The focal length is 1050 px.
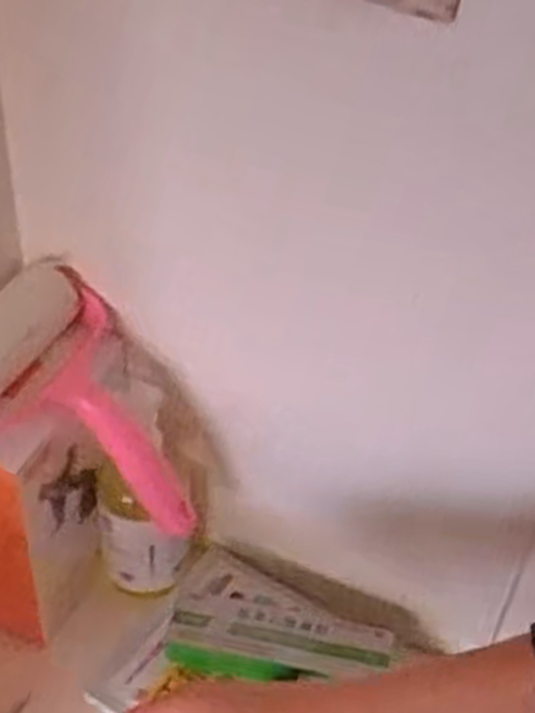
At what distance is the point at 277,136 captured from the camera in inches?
21.84

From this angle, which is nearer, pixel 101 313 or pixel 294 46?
pixel 294 46

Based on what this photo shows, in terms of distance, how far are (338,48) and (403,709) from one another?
291 mm

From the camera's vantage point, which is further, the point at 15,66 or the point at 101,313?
the point at 101,313

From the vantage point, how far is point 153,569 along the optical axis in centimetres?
69.1

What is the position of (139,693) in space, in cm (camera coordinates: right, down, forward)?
(-8.1, 21.5, 65.0)

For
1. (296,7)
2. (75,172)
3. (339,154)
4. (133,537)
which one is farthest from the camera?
(133,537)

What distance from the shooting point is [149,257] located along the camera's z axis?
24.95 inches

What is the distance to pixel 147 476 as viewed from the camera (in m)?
0.625

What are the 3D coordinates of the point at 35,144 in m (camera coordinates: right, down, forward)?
(-0.132, -0.120, 0.605)

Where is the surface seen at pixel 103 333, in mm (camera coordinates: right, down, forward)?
(-100, -14, 640)

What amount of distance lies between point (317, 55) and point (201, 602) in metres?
0.354

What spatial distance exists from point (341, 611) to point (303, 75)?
371 mm

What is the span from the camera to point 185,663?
660 mm

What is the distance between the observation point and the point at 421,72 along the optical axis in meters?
0.489

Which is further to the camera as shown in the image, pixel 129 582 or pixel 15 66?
pixel 129 582

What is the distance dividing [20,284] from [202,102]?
5.93 inches

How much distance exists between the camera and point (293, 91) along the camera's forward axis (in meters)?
0.527

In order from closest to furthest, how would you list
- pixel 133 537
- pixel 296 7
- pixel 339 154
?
pixel 296 7
pixel 339 154
pixel 133 537

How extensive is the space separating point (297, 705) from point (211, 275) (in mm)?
278

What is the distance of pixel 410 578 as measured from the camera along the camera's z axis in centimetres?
67.7

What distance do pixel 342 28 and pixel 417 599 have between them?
1.215ft

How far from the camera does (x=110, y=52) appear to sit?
55.2 centimetres
